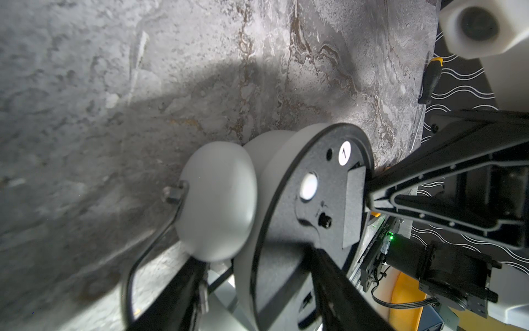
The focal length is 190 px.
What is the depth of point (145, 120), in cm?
8.1
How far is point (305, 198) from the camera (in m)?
0.082
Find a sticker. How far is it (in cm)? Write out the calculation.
Position in the image: (344, 154)
Opposite edges: (342, 165), (347, 141)
Apparent size = sqrt((347 - 342)^2 + (165 - 141)^2) = 25 px
True size: about 1.2 cm
Distance = focal length * true size / apparent size = 190 * 1.2 / 25 = 9.1 cm
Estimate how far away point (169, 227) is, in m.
0.092
